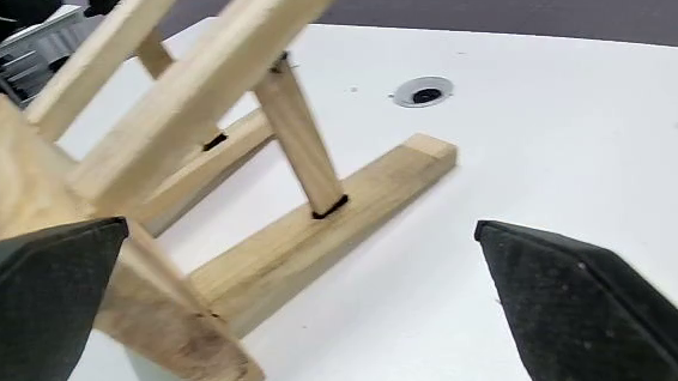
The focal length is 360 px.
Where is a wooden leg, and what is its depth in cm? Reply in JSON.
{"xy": [279, 95], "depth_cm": 19.1}
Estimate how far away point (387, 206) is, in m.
0.246
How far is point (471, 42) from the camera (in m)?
0.414
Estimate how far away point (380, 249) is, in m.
0.243
